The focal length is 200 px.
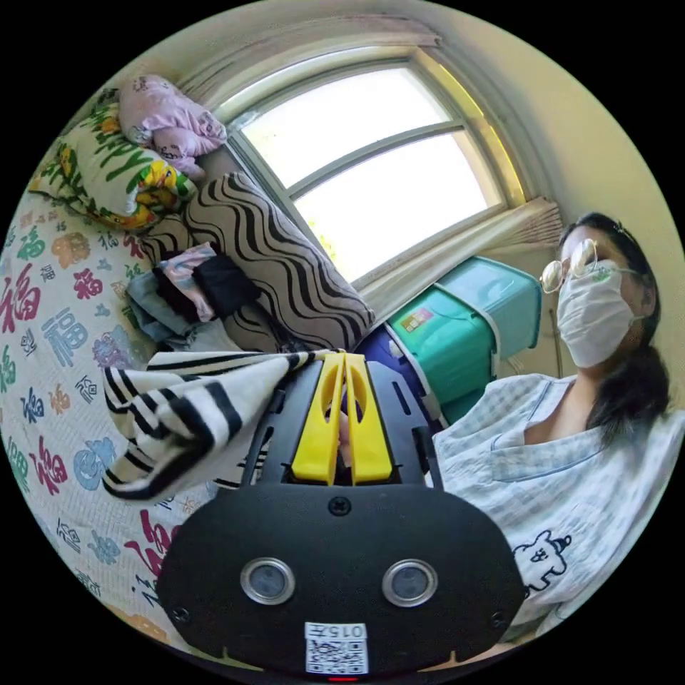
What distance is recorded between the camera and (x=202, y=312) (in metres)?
0.470

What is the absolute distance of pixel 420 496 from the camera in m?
0.047

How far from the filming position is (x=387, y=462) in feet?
0.212

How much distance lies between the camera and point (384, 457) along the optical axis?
0.066 m

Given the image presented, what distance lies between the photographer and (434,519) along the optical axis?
4.0 cm

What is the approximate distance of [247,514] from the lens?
0.041m

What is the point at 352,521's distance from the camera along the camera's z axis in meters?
0.042

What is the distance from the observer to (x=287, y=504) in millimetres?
45
